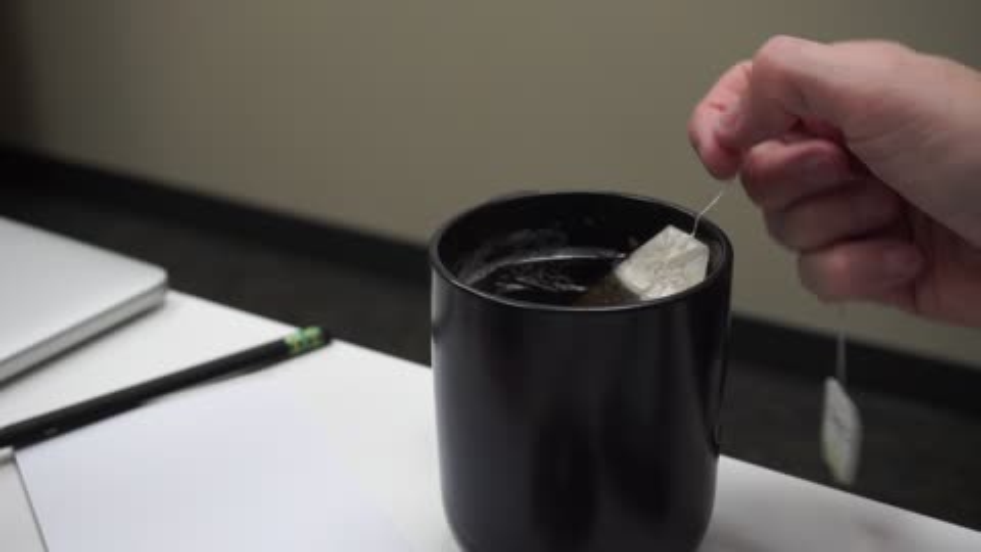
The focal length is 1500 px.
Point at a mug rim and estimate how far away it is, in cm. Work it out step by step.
Position in the image: (577, 307)
Edges: (430, 250), (732, 260)
Span in pixels = sqrt((732 - 430)**2 + (260 - 250)**2) = 302 px
True span ~ 8.6 cm
Depth = focal length * true span / span in pixels = 1500 * 8.6 / 302 = 42.7 cm
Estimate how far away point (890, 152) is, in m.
0.456
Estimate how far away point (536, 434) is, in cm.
41.5
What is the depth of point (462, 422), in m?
0.428
